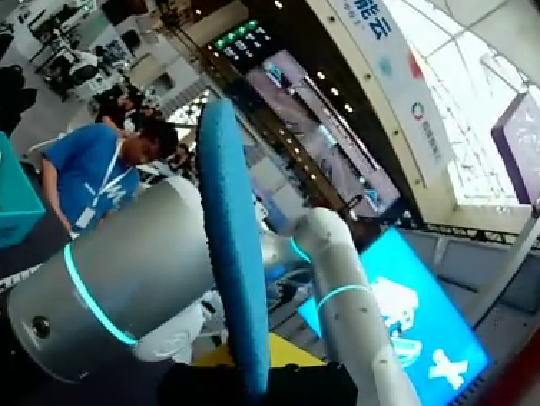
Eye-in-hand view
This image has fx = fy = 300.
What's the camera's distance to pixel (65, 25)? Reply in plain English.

Close to 13.2 ft.

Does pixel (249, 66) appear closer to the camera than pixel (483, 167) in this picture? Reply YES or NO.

NO

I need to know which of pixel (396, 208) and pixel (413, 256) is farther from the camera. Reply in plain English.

Farther: pixel (396, 208)

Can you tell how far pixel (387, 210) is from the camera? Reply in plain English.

20.8 ft.

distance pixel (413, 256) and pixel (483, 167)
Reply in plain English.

Around 18.2 ft, point to point.

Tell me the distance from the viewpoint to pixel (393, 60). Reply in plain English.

Somewhere near 19.0 ft.

